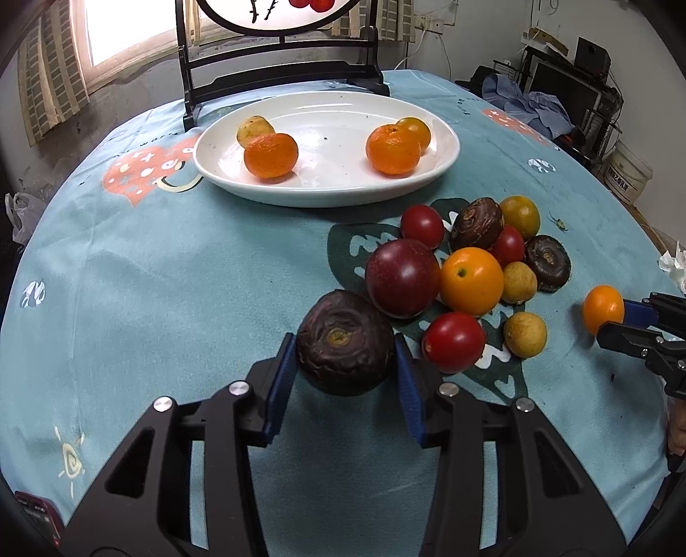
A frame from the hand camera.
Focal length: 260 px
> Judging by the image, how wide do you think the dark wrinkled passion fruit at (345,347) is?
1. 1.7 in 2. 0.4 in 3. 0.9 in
1
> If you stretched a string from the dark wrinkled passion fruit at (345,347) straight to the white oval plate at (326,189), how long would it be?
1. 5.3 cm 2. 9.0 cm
2
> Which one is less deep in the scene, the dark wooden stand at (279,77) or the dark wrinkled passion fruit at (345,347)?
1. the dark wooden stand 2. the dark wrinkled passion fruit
2
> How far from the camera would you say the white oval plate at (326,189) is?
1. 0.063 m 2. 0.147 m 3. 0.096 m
2
